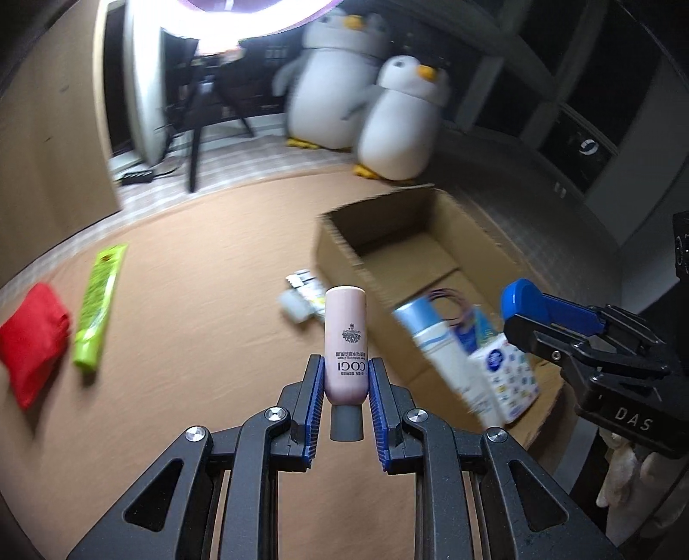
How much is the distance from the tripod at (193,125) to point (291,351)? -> 0.324 metres.
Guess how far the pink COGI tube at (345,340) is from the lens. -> 0.117 metres.
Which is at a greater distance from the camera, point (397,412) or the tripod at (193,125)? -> The tripod at (193,125).
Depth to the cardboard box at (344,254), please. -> 0.209 metres.
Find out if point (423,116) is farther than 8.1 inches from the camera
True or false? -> True.
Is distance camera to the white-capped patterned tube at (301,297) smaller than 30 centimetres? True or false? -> True.
